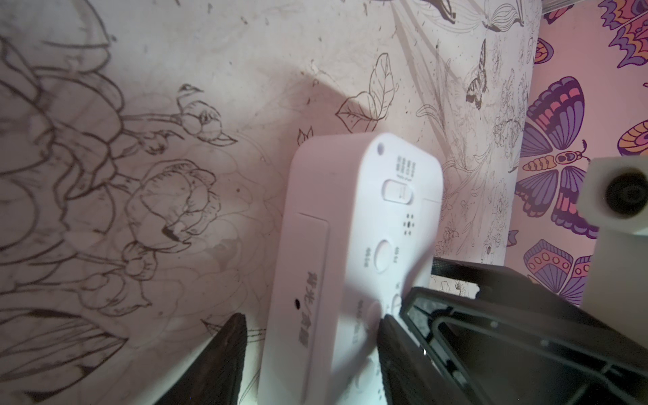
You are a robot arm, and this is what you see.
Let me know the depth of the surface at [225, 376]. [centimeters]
6.4
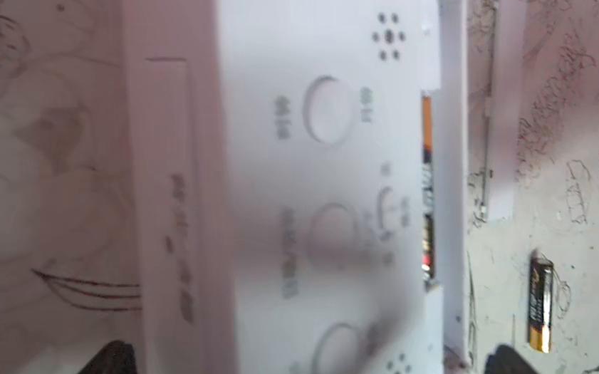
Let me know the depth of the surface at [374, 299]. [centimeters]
10.6
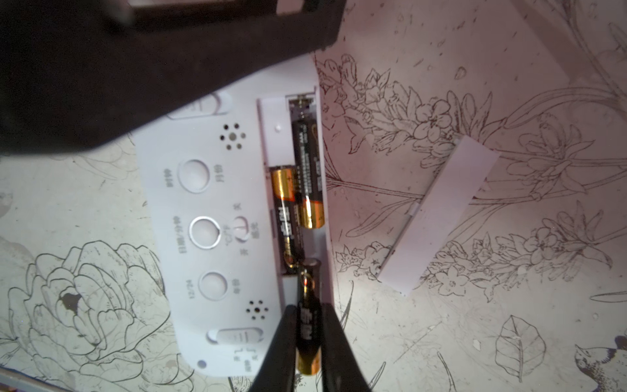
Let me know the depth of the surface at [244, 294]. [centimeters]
9.5
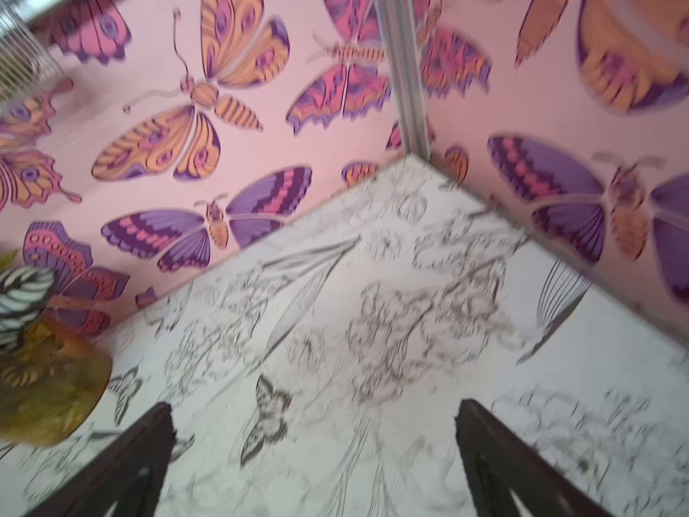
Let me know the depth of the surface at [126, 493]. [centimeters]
7.3
